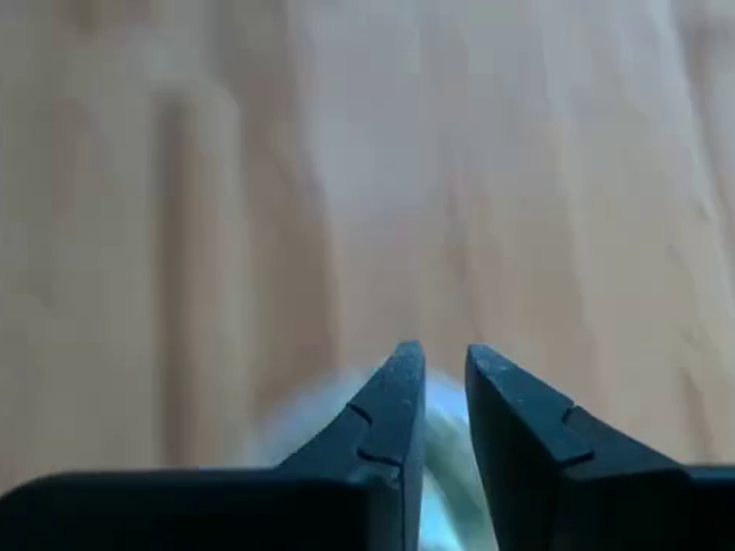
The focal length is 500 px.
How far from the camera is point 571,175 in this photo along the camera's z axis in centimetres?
26.7

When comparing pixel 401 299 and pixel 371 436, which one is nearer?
pixel 371 436

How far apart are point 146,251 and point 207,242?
0.03 m

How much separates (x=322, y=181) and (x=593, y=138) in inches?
6.06

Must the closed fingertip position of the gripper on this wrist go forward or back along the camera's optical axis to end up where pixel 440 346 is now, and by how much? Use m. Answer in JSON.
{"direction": "forward", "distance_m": 0.140}

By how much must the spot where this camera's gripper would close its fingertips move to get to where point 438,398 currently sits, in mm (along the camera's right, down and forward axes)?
(17, 41, 131)

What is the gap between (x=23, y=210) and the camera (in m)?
0.26

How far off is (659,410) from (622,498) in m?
0.24

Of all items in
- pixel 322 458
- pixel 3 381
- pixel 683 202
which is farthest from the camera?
pixel 683 202

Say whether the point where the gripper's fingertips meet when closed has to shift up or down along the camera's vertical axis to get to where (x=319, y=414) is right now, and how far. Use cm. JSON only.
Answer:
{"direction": "down", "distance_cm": 4.8}

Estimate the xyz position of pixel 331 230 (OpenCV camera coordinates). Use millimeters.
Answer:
(-18, -23, 258)

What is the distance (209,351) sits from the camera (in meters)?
0.24

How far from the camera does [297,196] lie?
10.28 inches

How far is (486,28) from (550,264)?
143 mm

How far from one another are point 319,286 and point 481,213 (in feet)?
0.31

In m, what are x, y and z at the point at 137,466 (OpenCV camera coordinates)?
(-0.106, 0.088, 0.234)

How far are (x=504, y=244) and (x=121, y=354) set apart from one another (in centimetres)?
19.8

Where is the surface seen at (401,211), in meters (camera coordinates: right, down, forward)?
(0.019, -0.033, 0.261)

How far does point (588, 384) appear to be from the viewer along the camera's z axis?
0.25 m

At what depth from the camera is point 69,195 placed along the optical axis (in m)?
0.26

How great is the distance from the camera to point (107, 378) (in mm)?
242

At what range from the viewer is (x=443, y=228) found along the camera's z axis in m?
0.26

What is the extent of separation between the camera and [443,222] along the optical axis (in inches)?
10.26

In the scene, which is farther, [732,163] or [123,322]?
[732,163]

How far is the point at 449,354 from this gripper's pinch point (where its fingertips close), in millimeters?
143

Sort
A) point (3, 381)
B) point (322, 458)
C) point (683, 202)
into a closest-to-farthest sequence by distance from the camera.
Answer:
point (322, 458) < point (3, 381) < point (683, 202)
